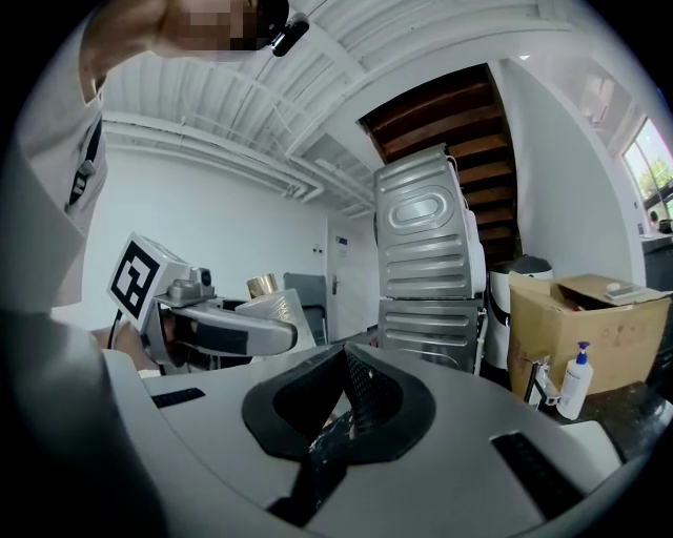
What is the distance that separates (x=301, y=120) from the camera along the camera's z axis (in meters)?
1.265

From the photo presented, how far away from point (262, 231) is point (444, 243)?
1.876m

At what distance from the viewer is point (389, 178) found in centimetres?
87.6

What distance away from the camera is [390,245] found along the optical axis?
84.2 cm

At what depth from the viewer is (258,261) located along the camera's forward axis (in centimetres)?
173.4

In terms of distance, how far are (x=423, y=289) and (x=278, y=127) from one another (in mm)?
2034

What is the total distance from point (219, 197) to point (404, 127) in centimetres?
205.8

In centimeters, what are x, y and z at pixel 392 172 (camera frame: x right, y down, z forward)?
(31.5, -56.8, 86.1)

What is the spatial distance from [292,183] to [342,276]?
168.6 centimetres

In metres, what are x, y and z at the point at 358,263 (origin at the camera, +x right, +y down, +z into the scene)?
(0.343, -0.054, 3.152)

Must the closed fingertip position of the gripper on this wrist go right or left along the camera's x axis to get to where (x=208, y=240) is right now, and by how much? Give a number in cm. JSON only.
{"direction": "left", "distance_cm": 136.0}

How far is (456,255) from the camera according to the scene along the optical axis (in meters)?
0.613

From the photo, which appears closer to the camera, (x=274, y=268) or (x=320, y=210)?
(x=274, y=268)

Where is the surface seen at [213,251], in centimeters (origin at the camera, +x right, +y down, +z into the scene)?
(-131.4, -14.8, 138.2)

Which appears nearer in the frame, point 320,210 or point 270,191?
point 270,191

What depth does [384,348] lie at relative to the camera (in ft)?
2.613

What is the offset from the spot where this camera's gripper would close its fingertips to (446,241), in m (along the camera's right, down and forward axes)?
(0.493, -0.167, 0.543)

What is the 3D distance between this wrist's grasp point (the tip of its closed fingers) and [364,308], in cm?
317.3

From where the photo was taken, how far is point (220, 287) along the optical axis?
1389mm

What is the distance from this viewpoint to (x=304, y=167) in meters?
1.743

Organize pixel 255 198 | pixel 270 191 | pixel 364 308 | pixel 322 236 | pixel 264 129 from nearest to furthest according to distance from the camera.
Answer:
1. pixel 264 129
2. pixel 255 198
3. pixel 270 191
4. pixel 322 236
5. pixel 364 308

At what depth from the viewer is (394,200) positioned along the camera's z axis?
2.770 feet

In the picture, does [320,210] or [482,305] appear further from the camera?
[320,210]

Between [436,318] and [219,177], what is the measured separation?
239.5cm

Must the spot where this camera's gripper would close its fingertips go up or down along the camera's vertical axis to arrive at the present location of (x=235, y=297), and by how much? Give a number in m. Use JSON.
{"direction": "down", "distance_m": 0.288}

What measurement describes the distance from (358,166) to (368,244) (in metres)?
1.773

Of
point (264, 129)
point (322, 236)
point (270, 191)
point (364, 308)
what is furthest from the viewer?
point (364, 308)
